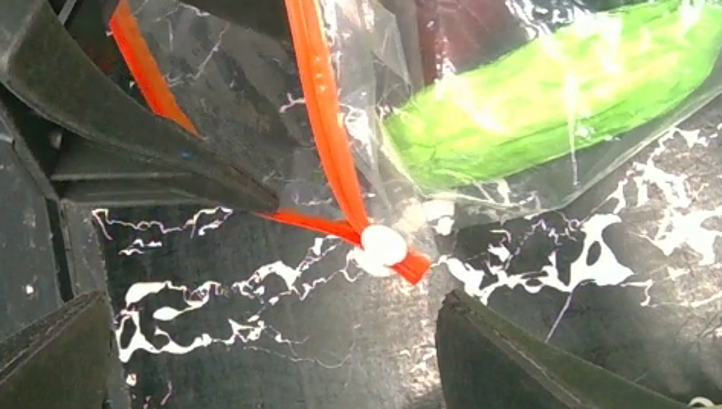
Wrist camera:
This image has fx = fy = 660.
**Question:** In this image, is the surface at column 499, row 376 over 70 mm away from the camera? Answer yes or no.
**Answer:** Yes

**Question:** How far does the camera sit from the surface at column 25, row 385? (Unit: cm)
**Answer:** About 9.2 cm

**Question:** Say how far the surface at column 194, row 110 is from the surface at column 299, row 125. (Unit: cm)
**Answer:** About 6.1 cm

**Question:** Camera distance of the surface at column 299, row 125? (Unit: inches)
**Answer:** About 12.4 in

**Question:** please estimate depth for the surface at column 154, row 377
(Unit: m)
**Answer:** About 0.336 m

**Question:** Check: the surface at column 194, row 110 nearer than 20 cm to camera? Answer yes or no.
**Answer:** No

